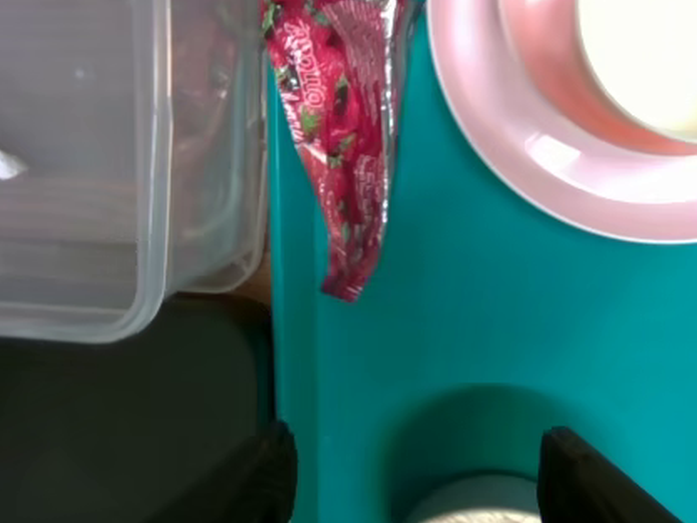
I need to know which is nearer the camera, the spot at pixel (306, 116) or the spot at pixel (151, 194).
The spot at pixel (151, 194).
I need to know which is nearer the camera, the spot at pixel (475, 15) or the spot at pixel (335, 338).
The spot at pixel (475, 15).
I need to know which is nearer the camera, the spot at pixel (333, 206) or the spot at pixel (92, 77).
The spot at pixel (333, 206).
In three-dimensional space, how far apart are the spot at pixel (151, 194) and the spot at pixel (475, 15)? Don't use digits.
One hundred forty-one millimetres.
